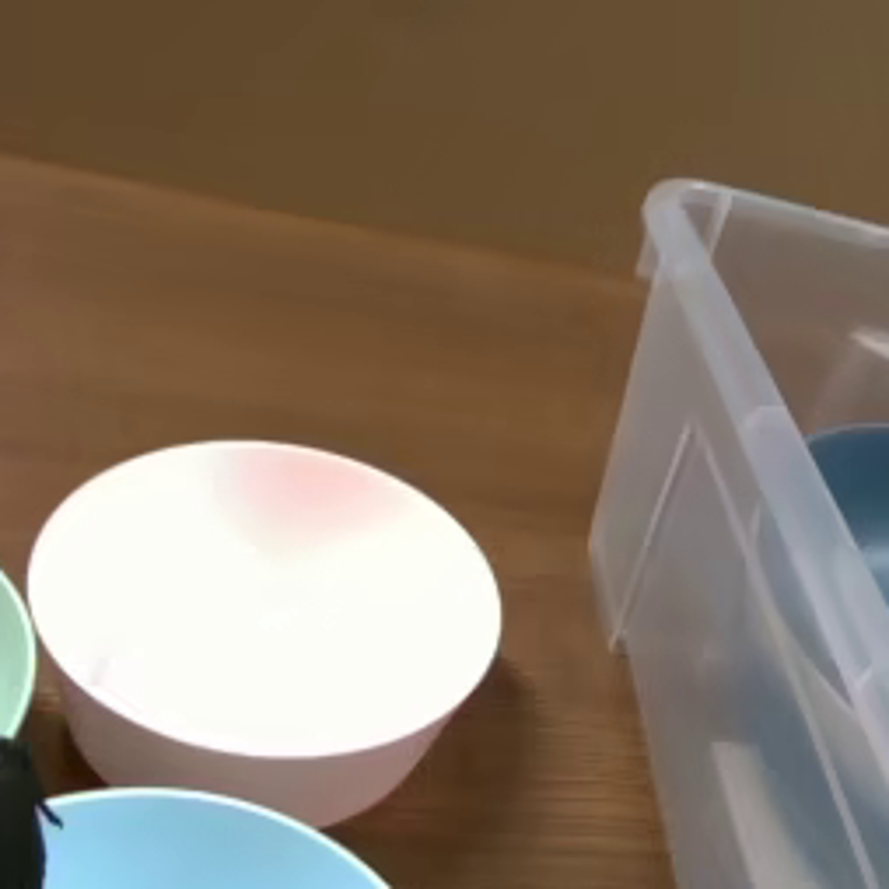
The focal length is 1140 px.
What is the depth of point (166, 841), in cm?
23.2
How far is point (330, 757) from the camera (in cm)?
25.2
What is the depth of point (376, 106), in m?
0.577
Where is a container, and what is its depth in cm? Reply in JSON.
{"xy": [827, 320], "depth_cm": 41.5}
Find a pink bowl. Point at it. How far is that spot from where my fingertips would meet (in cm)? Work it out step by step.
Where the fingertips would meet: at (583, 797), depth: about 9.5 cm
Pink bowl: at (260, 586), depth: about 34.4 cm
Forward = object depth - fingertip depth = 34.4 - 9.5 = 24.9 cm
Right of the fingertips: about -10.0 cm
Down from the fingertips: about 2.4 cm
Total distance = sqrt(forward^2 + right^2 + down^2) = sqrt(24.9^2 + (-10.0)^2 + 2.4^2) = 26.9 cm
